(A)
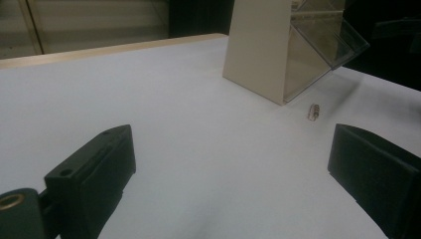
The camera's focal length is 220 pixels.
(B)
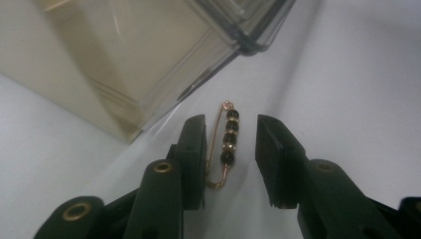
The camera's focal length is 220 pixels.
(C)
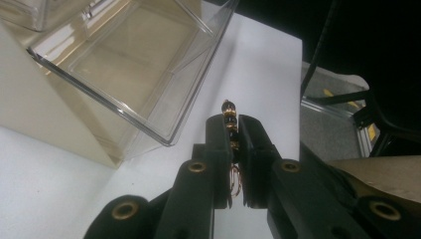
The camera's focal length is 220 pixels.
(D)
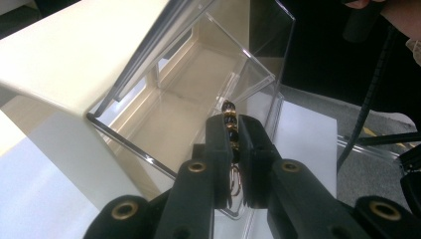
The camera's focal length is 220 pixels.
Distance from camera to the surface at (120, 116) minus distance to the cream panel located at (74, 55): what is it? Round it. 12 centimetres
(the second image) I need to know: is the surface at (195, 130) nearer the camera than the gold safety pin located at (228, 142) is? yes
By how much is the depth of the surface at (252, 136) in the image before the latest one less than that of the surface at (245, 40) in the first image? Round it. 25 centimetres
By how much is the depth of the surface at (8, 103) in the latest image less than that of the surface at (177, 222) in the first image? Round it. 6 centimetres
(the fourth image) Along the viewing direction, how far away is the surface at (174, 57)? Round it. 30 centimetres
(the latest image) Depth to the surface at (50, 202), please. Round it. 29 centimetres
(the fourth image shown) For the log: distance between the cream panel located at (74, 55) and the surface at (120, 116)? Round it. 13 centimetres
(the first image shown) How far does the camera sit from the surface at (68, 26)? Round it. 135 centimetres
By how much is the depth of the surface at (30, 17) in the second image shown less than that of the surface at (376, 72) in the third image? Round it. 122 centimetres
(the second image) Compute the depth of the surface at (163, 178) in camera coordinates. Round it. 6 centimetres
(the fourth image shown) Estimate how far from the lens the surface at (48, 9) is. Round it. 122 centimetres
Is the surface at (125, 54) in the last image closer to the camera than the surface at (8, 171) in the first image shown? yes
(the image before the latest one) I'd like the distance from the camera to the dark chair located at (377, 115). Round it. 31 centimetres
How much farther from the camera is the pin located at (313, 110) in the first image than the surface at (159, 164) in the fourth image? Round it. 24 centimetres
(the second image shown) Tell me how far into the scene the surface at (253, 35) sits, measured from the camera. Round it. 5 centimetres
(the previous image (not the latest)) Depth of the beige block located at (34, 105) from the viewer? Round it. 14 centimetres
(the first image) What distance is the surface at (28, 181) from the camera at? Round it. 18 centimetres
